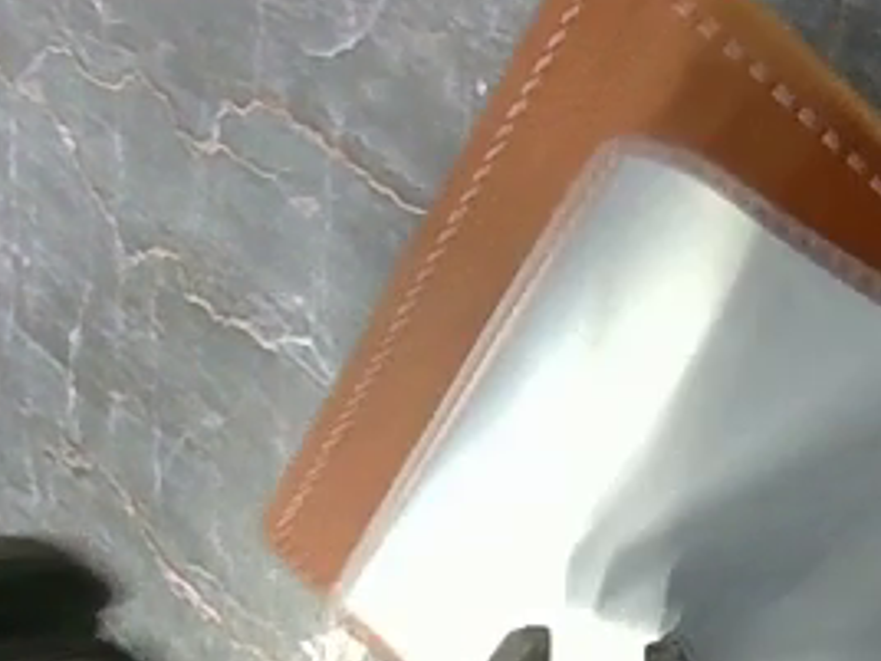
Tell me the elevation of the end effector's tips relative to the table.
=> 2.0cm
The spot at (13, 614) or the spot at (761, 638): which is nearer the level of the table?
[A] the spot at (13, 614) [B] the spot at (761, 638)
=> [B] the spot at (761, 638)
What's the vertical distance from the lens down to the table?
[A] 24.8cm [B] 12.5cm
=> [B] 12.5cm
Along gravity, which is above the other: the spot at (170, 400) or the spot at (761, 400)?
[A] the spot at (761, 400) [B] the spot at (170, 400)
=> [A] the spot at (761, 400)
